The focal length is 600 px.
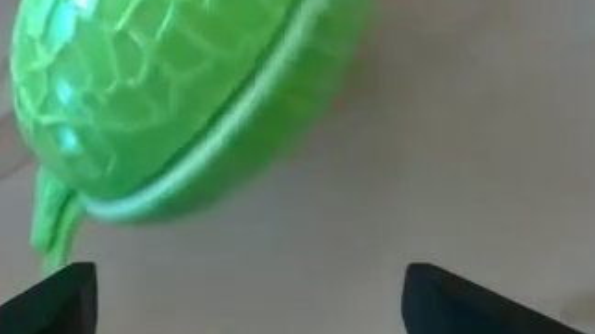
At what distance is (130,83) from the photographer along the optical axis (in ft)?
0.256

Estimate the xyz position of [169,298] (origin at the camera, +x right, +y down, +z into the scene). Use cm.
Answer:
(-3.3, 3.3, 14.8)

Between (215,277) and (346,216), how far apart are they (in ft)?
0.116

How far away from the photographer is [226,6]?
76 mm

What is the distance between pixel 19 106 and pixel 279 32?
0.041m

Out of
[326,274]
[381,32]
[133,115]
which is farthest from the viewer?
[326,274]

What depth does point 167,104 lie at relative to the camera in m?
0.079

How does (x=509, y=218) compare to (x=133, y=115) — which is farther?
(x=509, y=218)

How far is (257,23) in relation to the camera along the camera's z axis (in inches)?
3.06

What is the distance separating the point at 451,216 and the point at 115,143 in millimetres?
86

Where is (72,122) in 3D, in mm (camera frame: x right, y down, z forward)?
(-32, -6, 81)

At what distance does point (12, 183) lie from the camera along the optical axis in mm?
134

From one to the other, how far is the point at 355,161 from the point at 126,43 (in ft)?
0.228

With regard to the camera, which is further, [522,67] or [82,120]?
[522,67]

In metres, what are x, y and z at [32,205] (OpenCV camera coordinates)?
(-0.064, 0.009, 0.136)

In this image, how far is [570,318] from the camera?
15.3 centimetres

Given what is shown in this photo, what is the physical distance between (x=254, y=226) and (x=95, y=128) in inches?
2.56

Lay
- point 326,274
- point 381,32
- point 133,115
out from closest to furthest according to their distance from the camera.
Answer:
point 133,115 → point 381,32 → point 326,274

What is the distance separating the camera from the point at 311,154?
0.134 metres

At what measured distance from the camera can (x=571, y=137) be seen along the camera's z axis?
135 mm

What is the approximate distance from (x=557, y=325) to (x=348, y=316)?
2.75 inches

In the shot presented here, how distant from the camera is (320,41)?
0.270ft

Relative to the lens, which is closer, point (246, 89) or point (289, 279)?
point (246, 89)
